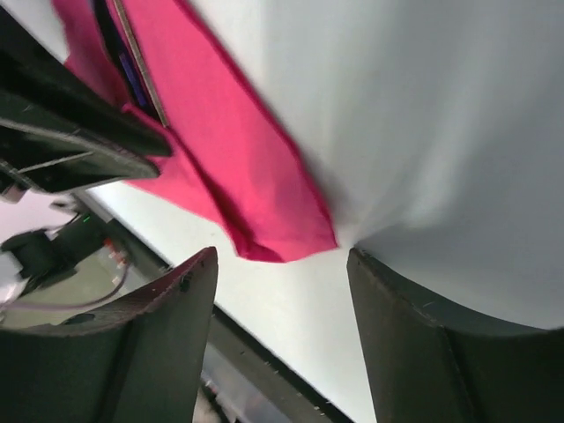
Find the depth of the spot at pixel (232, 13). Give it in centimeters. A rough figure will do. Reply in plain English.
The spot at pixel (232, 13) is at a depth of 12 centimeters.
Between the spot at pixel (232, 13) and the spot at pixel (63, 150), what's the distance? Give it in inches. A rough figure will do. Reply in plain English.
Between the spot at pixel (232, 13) and the spot at pixel (63, 150), the distance is 5 inches.
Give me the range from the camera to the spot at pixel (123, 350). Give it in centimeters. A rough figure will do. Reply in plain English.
The camera sees the spot at pixel (123, 350) at a depth of 7 centimeters.
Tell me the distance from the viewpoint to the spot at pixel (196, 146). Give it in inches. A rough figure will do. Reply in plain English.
The estimated depth of the spot at pixel (196, 146) from the camera is 8 inches.
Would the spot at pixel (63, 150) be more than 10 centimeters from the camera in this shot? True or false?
true
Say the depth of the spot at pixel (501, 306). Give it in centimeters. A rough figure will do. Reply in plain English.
Measured from the camera, the spot at pixel (501, 306) is 11 centimeters away.
